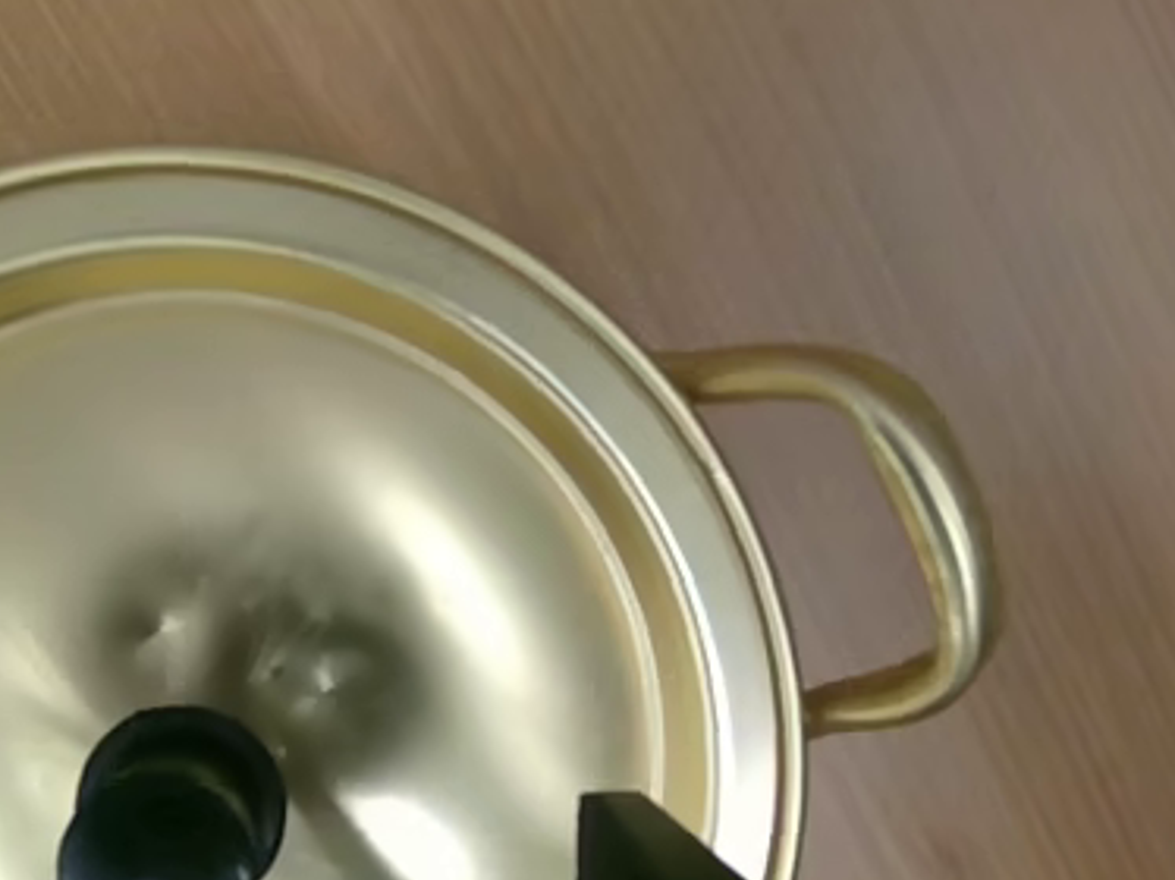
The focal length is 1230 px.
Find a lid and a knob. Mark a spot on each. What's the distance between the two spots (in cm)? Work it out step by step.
Lid: pixel (331, 501), depth ~ 16.5 cm
Knob: pixel (174, 837), depth ~ 14.0 cm
Offset across the image ~ 4.3 cm
Depth offset = 16.5 - 14.0 = 2.5 cm
Distance = sqrt(offset across the image**2 + depth offset**2) = sqrt(4.3**2 + 2.5**2) = 5.0 cm
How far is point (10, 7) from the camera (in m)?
0.22
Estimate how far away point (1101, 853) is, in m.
0.25
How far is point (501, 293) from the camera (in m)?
0.16
